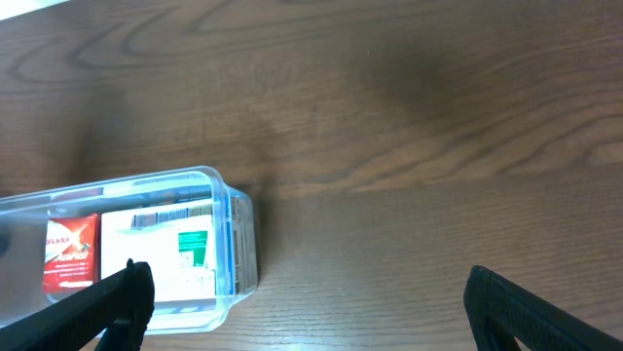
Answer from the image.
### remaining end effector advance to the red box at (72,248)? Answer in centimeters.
19.5

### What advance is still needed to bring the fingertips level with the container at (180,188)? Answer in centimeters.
20.0

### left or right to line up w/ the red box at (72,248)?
left

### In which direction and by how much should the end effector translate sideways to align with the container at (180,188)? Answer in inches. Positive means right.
-5.0

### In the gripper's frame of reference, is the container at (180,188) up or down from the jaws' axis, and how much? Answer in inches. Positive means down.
2.7

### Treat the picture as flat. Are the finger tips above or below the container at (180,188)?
below

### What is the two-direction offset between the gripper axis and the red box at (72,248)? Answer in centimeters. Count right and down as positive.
[-25.1, 13.7]

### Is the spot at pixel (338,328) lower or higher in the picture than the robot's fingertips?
lower

